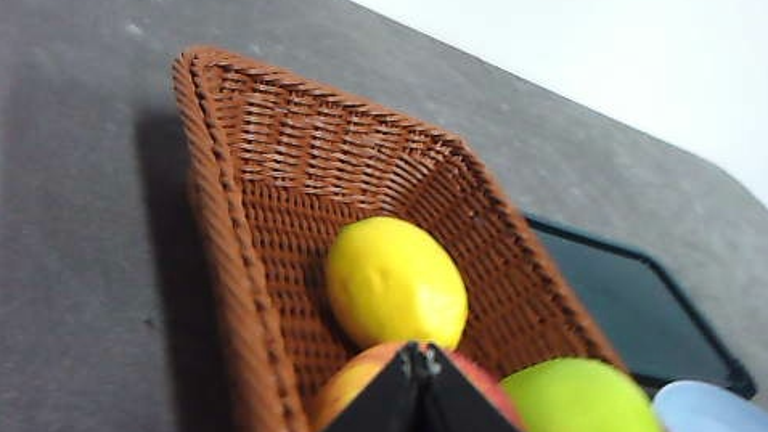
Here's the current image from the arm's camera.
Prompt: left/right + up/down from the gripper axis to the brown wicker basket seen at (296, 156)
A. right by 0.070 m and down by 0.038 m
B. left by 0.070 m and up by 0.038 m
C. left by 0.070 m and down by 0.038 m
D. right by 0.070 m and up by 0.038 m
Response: C. left by 0.070 m and down by 0.038 m

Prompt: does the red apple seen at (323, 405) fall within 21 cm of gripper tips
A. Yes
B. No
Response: A. Yes

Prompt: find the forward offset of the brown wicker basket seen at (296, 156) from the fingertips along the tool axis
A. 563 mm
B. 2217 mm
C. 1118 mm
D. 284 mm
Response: D. 284 mm

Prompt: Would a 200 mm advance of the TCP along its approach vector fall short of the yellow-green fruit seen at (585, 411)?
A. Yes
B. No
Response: B. No

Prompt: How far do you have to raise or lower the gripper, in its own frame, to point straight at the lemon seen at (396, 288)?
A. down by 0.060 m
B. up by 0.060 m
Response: A. down by 0.060 m

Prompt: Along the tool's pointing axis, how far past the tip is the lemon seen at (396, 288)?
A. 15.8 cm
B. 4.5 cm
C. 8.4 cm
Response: A. 15.8 cm

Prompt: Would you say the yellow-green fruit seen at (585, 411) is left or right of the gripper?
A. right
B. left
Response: A. right

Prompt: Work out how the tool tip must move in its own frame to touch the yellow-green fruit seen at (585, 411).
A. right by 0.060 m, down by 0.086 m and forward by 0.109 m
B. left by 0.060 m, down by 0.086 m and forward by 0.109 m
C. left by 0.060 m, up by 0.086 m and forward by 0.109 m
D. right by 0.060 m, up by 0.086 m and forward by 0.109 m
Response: A. right by 0.060 m, down by 0.086 m and forward by 0.109 m

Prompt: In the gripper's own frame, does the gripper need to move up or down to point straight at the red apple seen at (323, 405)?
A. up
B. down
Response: B. down

